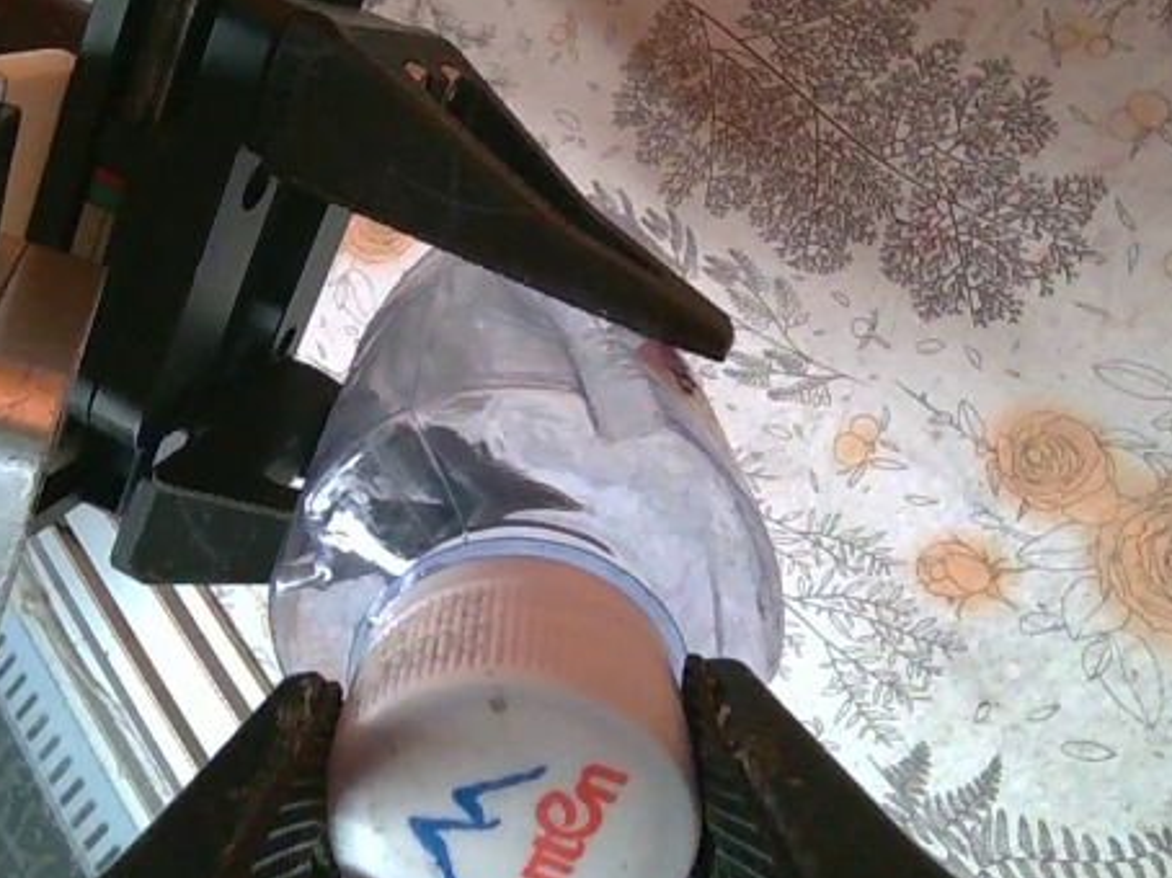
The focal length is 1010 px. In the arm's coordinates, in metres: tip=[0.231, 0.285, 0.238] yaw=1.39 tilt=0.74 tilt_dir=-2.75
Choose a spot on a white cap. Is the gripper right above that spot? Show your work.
White cap: pixel (509, 757)
Spot straight below the gripper: (507, 715)
Gap right in the image ≈ 0.008 m
Gap up in the image ≈ -0.001 m
Image right, in the arm's axes = (cos(yaw), sin(yaw)) = (cos(1.39), sin(1.39)) = (0.180, 0.984)
Image up, in the arm's axes = (-sin(yaw), cos(yaw)) = (-0.984, 0.180)
Move = gap right × image right + gap up × image up = 0.008 × (0.180, 0.984) + (-0.001) × (-0.984, 0.180) = (0.002, 0.008) m
Target = tip + move = (0.231, 0.285) + (0.002, 0.008) = (0.233, 0.293) m
Length of the move = √(0.002² + 0.008²) = 0.008 m
Lined up (within 0.02 m)? 0.008 < 0.02, so yes
